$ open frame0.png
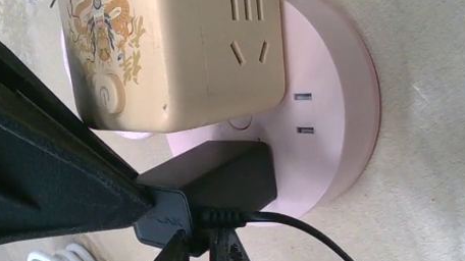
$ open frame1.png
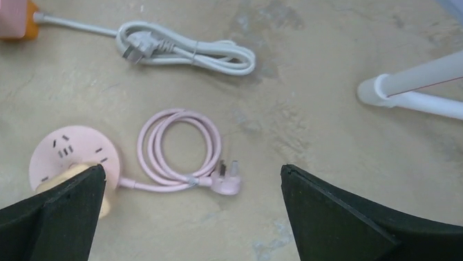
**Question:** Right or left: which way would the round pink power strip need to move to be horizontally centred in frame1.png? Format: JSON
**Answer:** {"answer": "right"}

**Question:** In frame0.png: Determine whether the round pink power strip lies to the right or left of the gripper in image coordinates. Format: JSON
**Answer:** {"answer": "right"}

